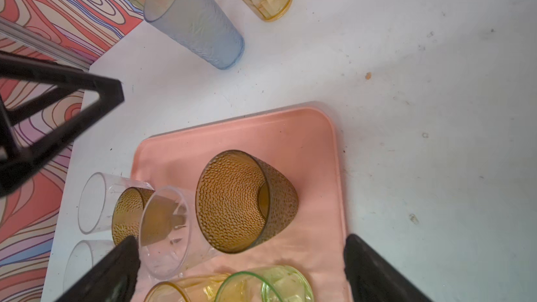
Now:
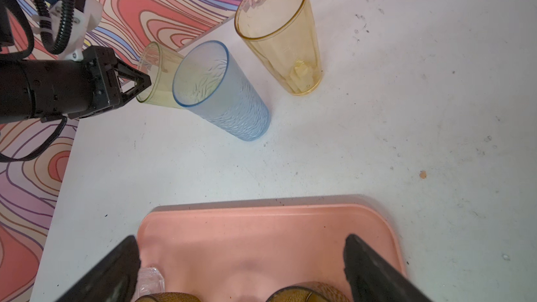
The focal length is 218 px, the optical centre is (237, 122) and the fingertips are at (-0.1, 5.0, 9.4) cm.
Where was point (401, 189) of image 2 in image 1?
[348, 91]
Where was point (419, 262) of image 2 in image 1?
[353, 149]
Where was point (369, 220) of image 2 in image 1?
[316, 120]
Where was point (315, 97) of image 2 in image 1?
[285, 20]
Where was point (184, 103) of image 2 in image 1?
[149, 19]
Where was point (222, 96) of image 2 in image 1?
[182, 11]
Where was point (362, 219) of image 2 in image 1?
[310, 121]
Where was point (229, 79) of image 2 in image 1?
out of view
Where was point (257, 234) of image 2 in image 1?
[227, 145]
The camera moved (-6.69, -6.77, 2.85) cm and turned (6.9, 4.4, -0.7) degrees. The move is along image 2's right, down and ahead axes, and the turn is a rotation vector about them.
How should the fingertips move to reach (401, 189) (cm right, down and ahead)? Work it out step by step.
In image 1: (348, 91)
Lens distortion: small
Corrected for the turn = (348, 91) rotated by (-6.9, -4.4, 0.7) degrees = (327, 119)
Disparity in x = 327 - 401 = -74 px
Pixels from centre = 327 - 237 = 90 px
Depth = (focal length × move right - pixels from centre × move ahead) / disparity = (218 × (-6.69) - 90 × 2.85) / (-74) = (-1458.42 - 256.5) / (-74) = -1714.92 / (-74) = 23.2 cm
Right of the camera ≈ 17.6 cm
Down from the camera ≈ 6.7 cm
Offset = (right, down, depth) - fingertips = (17.6, 6.7, 23.2) - (-0.1, 5.0, 9.4) = (17.7, 1.7, 13.8) cm
If I closed now, would that point be between the fingertips? no
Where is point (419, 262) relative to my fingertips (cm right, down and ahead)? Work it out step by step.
In image 1: (353, 149)
Lens distortion: small, but non-square pixels can throw off triangulation
Depth ≈ 20.4 cm
Right of the camera ≈ 17.1 cm
Down from the camera ≈ 12.3 cm
Offset = (right, down, depth) - fingertips = (17.1, 12.3, 20.4) - (-0.1, 5.0, 9.4) = (17.2, 7.3, 11.0) cm
If I closed now, would that point be between the fingertips? no
